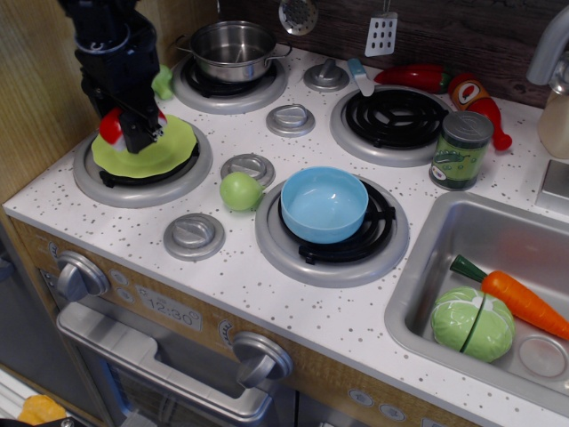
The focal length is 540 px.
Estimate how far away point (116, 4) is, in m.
0.361
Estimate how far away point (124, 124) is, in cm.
43.8
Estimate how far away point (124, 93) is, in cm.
42.5
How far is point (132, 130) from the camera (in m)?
0.436
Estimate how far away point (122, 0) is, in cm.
36.4
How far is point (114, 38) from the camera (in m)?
0.384
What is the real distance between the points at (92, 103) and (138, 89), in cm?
6.4
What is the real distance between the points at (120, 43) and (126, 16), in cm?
2.1
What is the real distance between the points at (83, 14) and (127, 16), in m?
0.029
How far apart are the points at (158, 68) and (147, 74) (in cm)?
1.2
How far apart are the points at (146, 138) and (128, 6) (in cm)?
12.1
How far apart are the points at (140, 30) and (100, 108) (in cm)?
9.7
